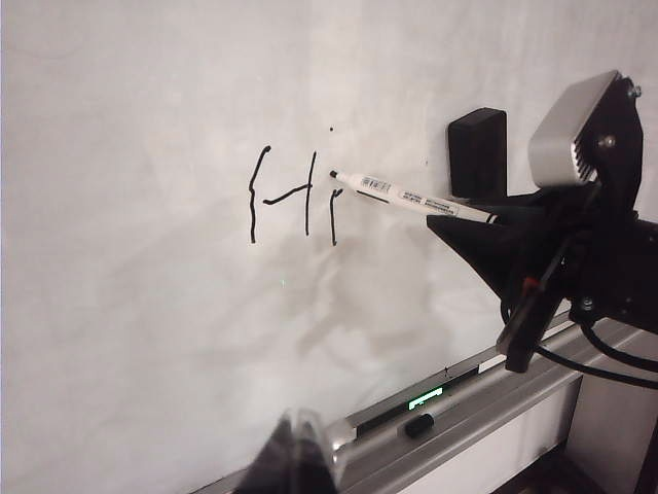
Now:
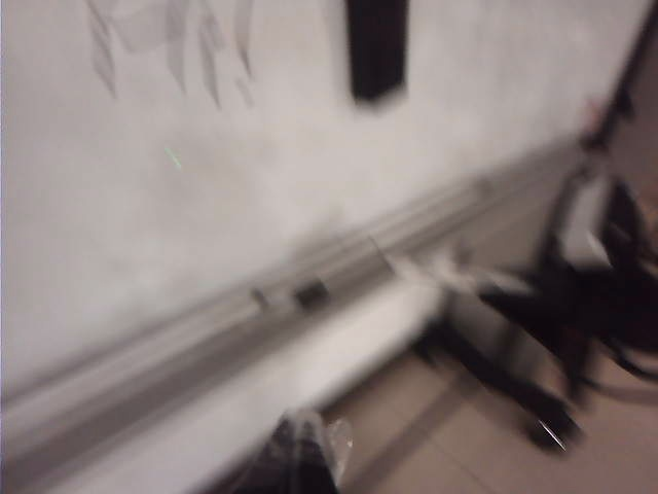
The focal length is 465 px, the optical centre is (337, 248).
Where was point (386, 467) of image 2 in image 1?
out of view
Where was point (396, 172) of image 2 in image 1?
hidden
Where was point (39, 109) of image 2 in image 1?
[210, 273]
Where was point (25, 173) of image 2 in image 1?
[193, 322]
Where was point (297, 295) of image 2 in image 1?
[407, 430]
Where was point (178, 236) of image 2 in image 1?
[302, 370]
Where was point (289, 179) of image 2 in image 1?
[401, 316]
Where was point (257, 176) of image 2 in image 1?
[373, 315]
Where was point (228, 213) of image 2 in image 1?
[346, 348]
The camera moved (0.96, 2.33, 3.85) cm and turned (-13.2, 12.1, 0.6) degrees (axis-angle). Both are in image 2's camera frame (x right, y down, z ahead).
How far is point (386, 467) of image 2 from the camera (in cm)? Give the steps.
Same point in image 1: out of view, so can't triangulate
Depth ≈ 138.0 cm
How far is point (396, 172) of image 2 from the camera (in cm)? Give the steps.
Same point in image 1: hidden, so can't triangulate
Depth ≈ 57.8 cm
